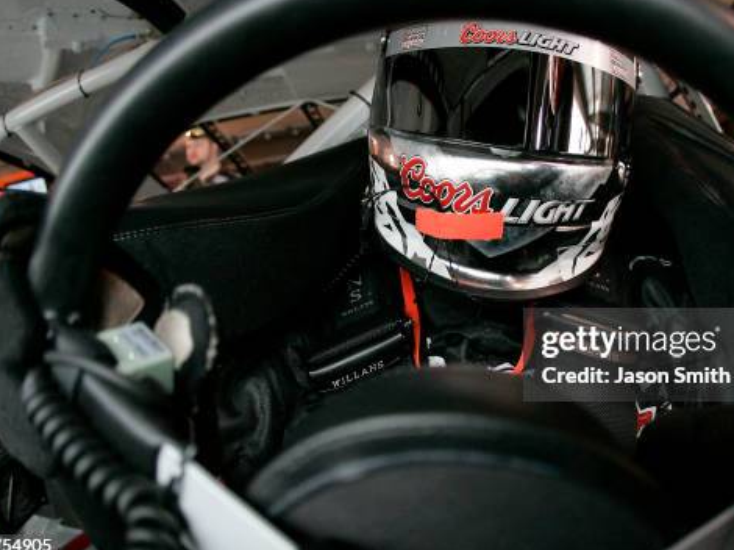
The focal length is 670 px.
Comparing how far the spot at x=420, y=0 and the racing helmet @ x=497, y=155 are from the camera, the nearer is the spot at x=420, y=0.
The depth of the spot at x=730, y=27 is 0.26 metres.
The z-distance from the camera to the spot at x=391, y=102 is 0.70 metres.
